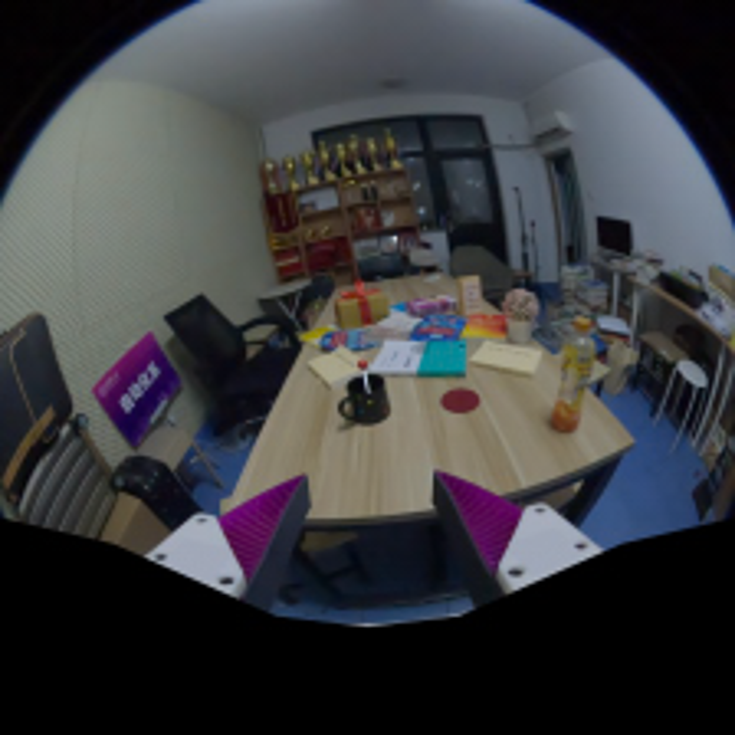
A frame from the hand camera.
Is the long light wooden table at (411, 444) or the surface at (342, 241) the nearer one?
The long light wooden table at (411, 444) is closer to the camera.
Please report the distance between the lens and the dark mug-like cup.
The camera is 0.60 m from the dark mug-like cup.
